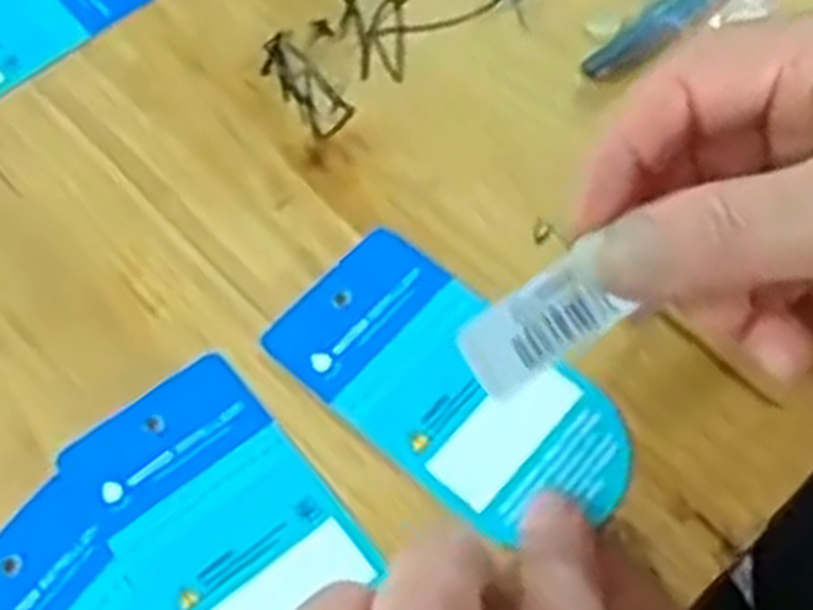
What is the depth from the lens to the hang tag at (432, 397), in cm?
29.5
